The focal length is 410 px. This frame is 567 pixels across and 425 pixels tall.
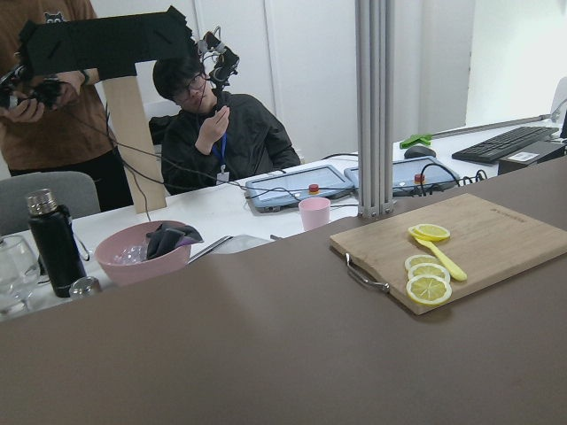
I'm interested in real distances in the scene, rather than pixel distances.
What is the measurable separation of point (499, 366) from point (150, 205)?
41.88 inches

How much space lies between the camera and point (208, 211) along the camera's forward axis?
1.228 meters

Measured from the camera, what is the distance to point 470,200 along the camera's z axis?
82.0cm

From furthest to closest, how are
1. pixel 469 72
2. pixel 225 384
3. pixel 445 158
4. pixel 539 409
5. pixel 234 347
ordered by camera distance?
pixel 469 72
pixel 445 158
pixel 234 347
pixel 225 384
pixel 539 409

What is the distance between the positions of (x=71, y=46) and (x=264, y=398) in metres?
1.021

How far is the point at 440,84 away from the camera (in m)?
2.642

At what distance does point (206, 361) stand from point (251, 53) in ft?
7.812

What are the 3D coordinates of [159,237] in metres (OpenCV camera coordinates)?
(-0.254, 0.046, 0.836)

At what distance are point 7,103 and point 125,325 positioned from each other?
937 mm

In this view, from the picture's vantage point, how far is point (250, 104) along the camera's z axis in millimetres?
1758

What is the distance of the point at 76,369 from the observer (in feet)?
1.727

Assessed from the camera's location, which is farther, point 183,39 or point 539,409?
point 183,39

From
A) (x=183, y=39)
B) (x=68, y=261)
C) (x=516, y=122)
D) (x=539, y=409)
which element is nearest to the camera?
(x=539, y=409)

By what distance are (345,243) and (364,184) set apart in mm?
143

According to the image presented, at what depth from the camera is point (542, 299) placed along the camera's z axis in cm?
55.4

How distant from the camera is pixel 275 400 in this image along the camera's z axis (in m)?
0.450

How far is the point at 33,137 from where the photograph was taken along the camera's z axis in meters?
1.455

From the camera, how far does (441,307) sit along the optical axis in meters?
0.560

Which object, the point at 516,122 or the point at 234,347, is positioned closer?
the point at 234,347

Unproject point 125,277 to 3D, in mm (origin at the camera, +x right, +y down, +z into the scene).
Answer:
(-304, 120, 789)

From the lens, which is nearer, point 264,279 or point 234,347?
point 234,347

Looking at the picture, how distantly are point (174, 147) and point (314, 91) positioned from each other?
1.487 m

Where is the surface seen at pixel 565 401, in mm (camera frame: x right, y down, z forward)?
(283, 188, 410)
